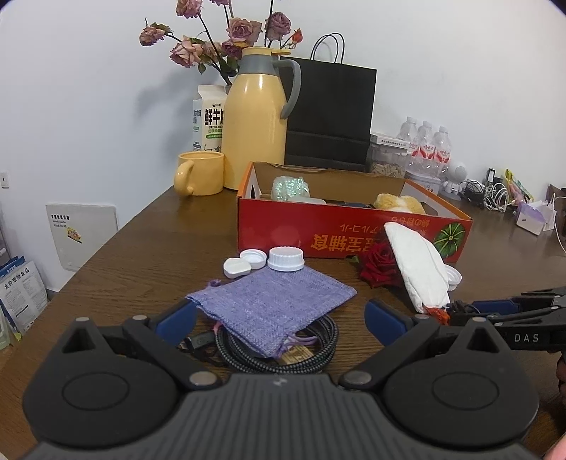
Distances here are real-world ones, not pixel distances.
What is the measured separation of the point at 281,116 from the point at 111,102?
2.086 ft

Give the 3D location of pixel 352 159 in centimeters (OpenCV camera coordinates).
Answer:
(18.7, -20.2, 65.7)

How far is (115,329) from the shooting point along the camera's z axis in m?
0.08

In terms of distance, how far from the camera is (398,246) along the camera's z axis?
0.27 metres

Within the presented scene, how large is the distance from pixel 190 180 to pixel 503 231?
77.3cm

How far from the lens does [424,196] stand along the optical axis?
1.451 feet

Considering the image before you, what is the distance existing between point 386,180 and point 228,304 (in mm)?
442

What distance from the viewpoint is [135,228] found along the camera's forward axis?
358mm

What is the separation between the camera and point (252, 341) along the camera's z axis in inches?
6.28

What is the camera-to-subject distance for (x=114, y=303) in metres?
0.21

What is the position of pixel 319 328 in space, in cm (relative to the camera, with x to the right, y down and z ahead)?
(3.0, 7.1, 19.4)

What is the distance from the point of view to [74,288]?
0.22 m

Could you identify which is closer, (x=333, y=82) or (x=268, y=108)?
(x=268, y=108)

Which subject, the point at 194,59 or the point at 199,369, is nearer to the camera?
the point at 199,369

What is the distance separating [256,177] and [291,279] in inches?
11.14

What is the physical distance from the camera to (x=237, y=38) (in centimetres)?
44.8
